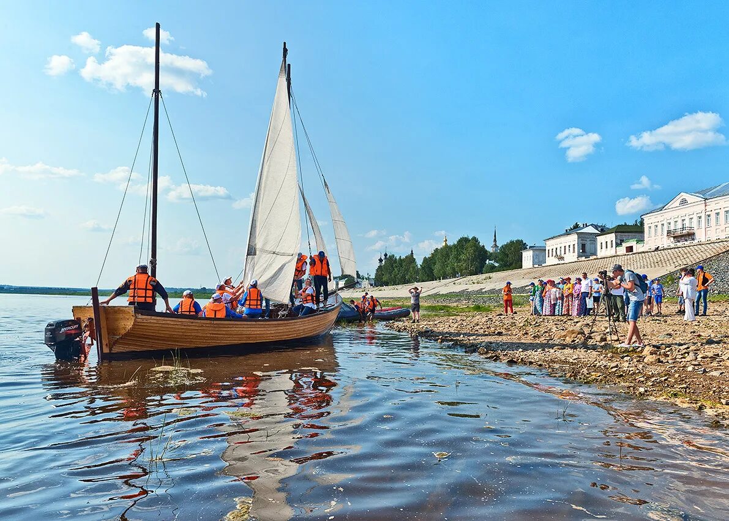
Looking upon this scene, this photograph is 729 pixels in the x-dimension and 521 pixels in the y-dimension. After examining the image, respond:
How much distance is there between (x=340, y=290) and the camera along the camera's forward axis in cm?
2575

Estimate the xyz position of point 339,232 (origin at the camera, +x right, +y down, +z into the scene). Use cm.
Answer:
(-139, -156, 2728)

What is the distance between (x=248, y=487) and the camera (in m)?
4.43

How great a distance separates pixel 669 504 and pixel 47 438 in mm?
6813

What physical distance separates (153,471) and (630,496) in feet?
14.5

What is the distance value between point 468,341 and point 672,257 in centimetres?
4991

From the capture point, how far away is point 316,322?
18641 mm

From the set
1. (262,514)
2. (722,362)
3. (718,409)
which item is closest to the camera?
(262,514)

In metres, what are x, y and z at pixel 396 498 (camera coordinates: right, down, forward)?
(0.28, 2.03, 4.21)

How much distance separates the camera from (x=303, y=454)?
211 inches

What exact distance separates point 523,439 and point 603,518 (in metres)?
2.10

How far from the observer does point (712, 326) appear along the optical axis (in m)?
15.8

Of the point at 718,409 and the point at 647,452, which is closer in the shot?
the point at 647,452

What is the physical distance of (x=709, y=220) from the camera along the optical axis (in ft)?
237

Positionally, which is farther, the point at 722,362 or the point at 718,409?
the point at 722,362

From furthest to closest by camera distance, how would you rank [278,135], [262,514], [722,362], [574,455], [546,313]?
1. [546,313]
2. [278,135]
3. [722,362]
4. [574,455]
5. [262,514]

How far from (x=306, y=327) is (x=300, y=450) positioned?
1255cm

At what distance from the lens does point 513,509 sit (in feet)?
13.1

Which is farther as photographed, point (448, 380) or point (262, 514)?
point (448, 380)

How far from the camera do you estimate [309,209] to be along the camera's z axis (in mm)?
25266

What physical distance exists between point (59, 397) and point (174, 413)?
292cm

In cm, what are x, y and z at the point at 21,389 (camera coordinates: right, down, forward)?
(-665, 250, 953)

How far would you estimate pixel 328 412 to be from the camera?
24.1ft
